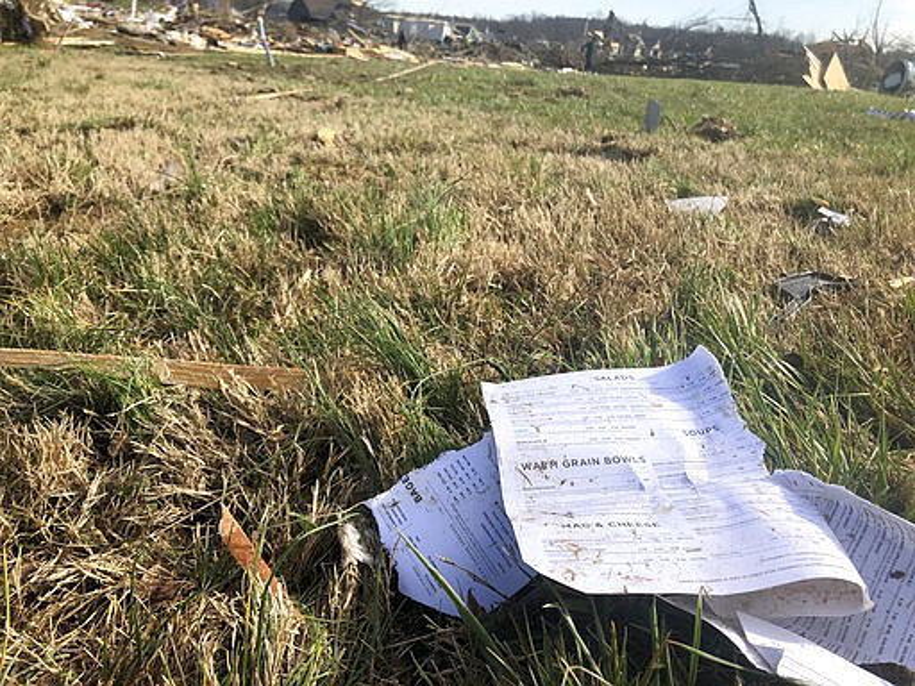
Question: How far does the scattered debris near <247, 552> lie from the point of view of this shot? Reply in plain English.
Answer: 0.668 metres or so.

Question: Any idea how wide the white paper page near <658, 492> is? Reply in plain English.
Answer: I'd put it at 0.173 metres.

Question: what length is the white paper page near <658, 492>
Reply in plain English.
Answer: It measures roughly 0.292 metres.

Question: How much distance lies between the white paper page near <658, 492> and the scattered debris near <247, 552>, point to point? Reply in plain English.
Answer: 0.285 metres

